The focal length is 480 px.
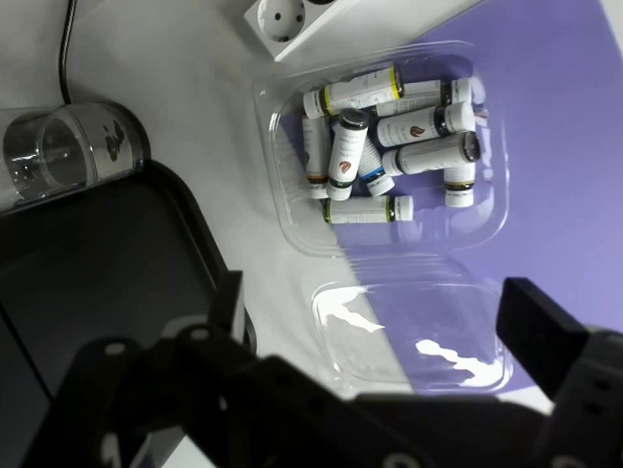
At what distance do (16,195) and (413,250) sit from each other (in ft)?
1.13

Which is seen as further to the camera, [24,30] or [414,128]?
[24,30]

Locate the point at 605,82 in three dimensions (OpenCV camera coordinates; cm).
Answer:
(21.9, -11.3, 37.0)

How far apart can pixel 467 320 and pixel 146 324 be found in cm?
29.4

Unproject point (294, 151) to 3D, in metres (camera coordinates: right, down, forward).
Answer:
(-0.016, -0.078, 0.452)

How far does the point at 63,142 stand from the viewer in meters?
0.41

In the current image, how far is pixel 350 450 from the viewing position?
0.236 ft

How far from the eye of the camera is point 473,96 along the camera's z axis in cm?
39.0

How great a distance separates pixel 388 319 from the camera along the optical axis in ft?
1.57

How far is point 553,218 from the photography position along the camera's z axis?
0.41 meters

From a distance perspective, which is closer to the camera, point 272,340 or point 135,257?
point 135,257

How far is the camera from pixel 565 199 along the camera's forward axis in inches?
15.83

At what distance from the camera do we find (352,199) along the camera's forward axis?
1.422 feet

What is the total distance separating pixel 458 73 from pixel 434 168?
0.08 meters

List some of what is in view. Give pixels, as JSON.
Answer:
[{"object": "clear plastic tray", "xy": [431, 234]}]

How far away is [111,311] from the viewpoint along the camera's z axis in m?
0.37

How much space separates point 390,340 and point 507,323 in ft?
1.10

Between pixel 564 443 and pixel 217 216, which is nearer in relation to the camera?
pixel 564 443
